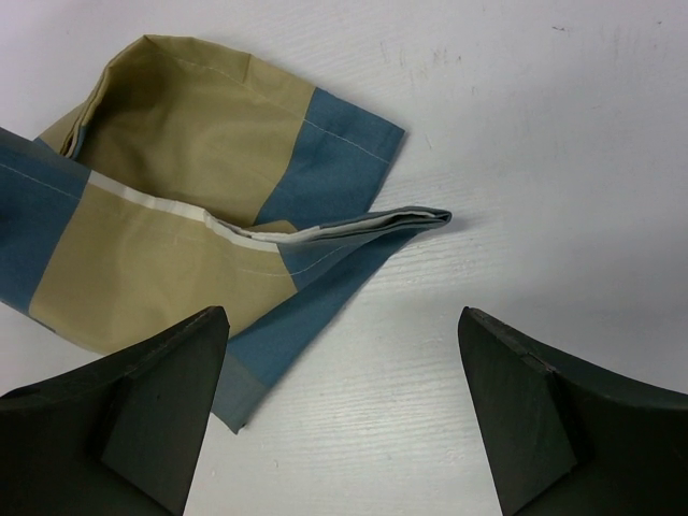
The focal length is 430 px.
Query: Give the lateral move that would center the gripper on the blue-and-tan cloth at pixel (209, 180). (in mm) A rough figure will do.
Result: 93 millimeters to the left.
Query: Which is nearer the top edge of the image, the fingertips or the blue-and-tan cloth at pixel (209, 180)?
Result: The blue-and-tan cloth at pixel (209, 180).
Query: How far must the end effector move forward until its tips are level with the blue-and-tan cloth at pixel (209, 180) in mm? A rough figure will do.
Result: Approximately 153 millimeters.
